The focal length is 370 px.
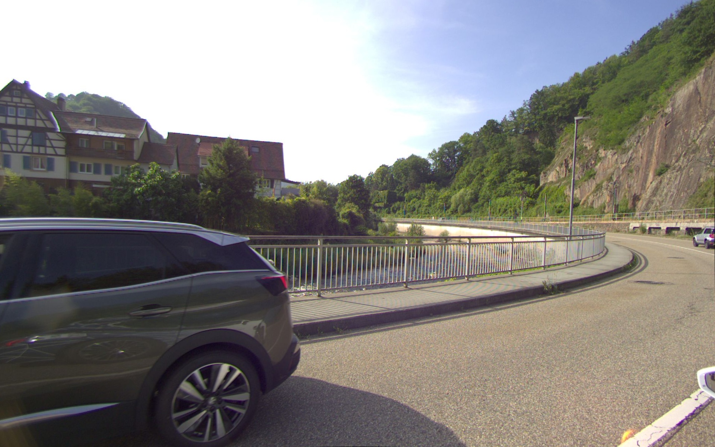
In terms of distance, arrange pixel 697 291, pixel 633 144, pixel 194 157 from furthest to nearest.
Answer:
pixel 633 144, pixel 194 157, pixel 697 291

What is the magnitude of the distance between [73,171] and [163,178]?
1247cm

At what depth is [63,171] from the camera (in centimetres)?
4080

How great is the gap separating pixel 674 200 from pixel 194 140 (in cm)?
7434

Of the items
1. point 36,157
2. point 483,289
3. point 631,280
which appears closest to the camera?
point 483,289

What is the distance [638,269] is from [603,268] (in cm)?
265

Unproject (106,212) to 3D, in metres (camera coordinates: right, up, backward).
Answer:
(-26.74, 1.40, -38.66)

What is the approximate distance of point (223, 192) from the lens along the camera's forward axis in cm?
4135

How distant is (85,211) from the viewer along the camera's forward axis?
1468 inches

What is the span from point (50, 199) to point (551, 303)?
45.9 m

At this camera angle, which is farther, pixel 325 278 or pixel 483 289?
pixel 483 289

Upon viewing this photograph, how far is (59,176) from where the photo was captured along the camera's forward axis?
40.7 metres

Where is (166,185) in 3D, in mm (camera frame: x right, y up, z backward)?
(-19929, 4025, -37652)

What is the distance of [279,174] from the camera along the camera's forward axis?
58.1 metres

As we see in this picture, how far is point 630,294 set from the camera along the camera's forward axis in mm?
9413

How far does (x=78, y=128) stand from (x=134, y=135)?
19.4ft

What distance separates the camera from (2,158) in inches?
1531

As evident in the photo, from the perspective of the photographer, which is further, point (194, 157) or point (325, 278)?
point (194, 157)

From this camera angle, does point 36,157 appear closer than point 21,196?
No

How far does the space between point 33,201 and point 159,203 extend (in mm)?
10978

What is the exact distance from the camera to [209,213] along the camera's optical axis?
1603 inches

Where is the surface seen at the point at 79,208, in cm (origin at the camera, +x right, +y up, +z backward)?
(-2726, 167, -3556)

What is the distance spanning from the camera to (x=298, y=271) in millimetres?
3078
